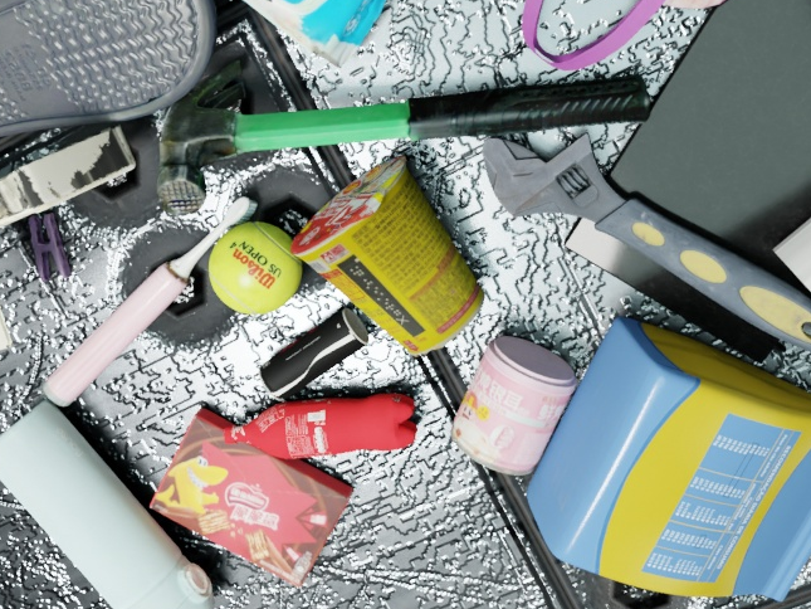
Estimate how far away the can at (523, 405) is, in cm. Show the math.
Opposite edges: (541, 346), (486, 468)
Actual span ≈ 9.4 cm
Span in pixels = √((541 − 486)² + (468 − 346)²) = 134 px
Focal length ≈ 1150 px
Depth = focal length × actual span / span in pixels = 1150 × 9.4 / 134 = 80.7 cm
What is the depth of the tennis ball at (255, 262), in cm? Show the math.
Opposite edges: (206, 268), (303, 268)
Actual span ≈ 6.8 cm
Span in pixels = 303 − 206 = 97 px
Depth = focal length × actual span / span in pixels = 1150 × 6.8 / 97 = 80.6 cm
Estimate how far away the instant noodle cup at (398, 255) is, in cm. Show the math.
Opposite edges: (335, 194), (457, 334)
Actual span ≈ 12.7 cm
Span in pixels = √((457 − 335)² + (334 − 194)²) = 186 px
Depth = focal length × actual span / span in pixels = 1150 × 12.7 / 186 = 78.5 cm
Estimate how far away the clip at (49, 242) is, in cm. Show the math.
Opposite edges: (30, 215), (49, 281)
Actual span ≈ 5.1 cm
Span in pixels = √((49 − 30)² + (281 − 215)²) = 69 px
Depth = focal length × actual span / span in pixels = 1150 × 5.1 / 69 = 85.0 cm
